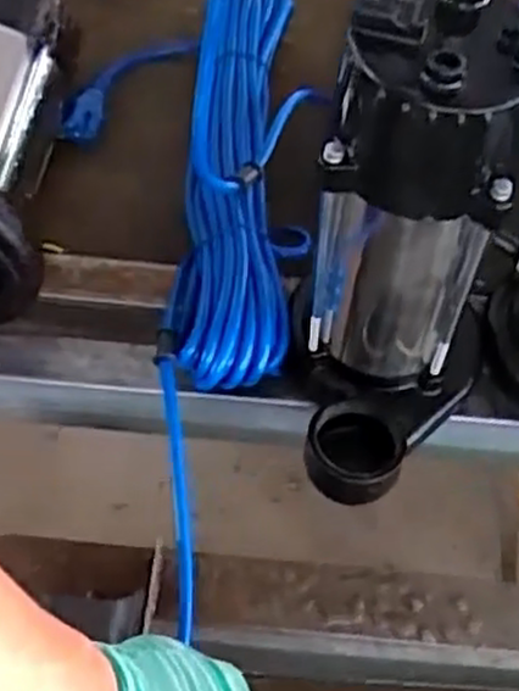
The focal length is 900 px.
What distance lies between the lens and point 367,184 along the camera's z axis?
41.7 cm

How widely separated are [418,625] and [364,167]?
25.1 cm

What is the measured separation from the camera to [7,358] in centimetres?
56.9

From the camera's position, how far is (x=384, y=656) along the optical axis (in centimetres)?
50.2

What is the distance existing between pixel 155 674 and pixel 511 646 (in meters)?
0.208

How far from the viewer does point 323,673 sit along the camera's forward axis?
54.6 centimetres

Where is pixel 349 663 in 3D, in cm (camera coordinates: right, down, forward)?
(5.3, 18.9, 51.7)

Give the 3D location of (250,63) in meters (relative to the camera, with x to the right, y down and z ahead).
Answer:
(-0.006, -0.198, 0.667)

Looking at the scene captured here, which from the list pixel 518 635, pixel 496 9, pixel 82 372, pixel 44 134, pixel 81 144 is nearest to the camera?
pixel 496 9

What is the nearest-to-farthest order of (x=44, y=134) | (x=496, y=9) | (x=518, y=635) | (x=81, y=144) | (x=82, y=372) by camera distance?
(x=496, y=9), (x=518, y=635), (x=82, y=372), (x=44, y=134), (x=81, y=144)

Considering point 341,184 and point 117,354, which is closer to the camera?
point 341,184

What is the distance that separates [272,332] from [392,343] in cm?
7.3

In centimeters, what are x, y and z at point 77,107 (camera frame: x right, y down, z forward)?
(-13.2, -17.1, 68.5)

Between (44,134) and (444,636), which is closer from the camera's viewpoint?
(444,636)

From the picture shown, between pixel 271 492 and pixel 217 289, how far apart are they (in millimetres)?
869

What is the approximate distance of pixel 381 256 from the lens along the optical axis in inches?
19.32

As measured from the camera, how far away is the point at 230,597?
493mm

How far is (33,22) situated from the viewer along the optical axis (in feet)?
2.067

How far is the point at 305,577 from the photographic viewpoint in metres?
0.502

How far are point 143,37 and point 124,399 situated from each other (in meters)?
0.335

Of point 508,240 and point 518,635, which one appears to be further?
point 508,240

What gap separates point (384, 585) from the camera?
19.65 inches

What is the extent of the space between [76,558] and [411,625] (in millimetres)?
191
